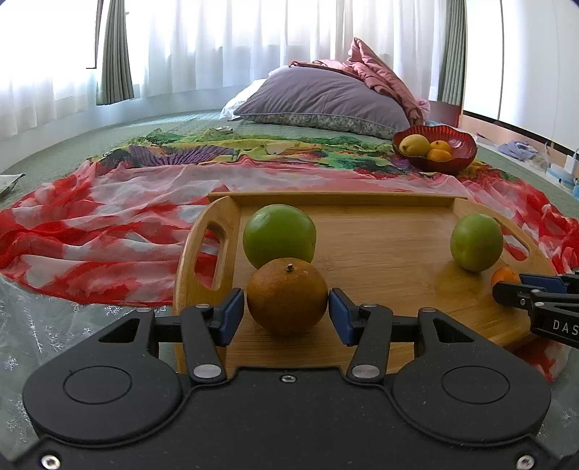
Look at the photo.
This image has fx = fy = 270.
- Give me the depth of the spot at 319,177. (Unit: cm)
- Approx. 44.8 centimetres.
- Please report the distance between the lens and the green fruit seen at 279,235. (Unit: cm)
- Approx. 19.7 centimetres.
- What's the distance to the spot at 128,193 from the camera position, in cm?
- Approx. 36.8 centimetres.
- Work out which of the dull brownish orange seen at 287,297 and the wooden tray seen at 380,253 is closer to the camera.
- The dull brownish orange.
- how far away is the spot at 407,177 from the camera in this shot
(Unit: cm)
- Approx. 47.0 centimetres.
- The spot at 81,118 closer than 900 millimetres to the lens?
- No.
